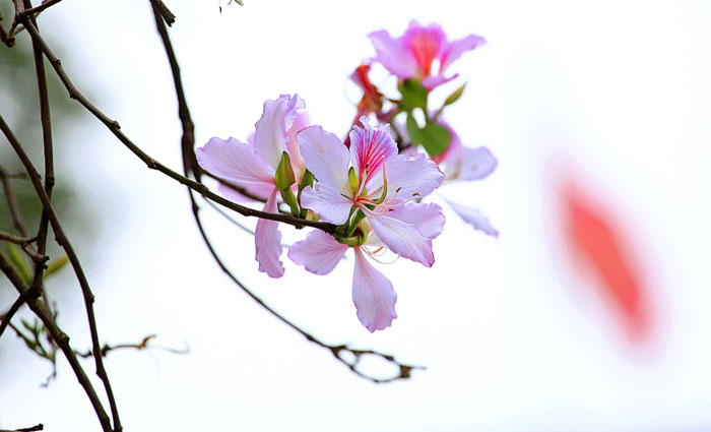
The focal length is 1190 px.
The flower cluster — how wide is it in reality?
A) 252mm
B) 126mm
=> B)
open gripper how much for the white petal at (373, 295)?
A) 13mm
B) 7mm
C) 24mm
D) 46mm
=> C)
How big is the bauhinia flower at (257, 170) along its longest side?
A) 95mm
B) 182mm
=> A)
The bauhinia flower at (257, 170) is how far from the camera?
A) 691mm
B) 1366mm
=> A)
